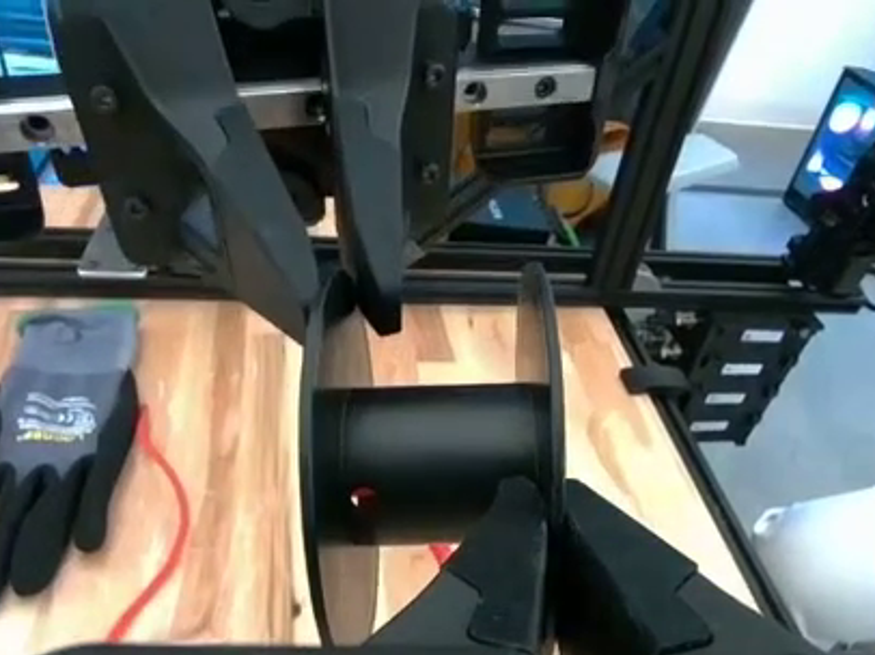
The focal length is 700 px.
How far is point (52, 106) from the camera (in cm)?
14.7
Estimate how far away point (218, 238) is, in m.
0.136
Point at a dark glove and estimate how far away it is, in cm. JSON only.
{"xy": [44, 427], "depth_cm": 42.7}
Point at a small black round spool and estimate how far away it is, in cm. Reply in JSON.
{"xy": [412, 451], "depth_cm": 11.5}
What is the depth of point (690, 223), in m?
2.534
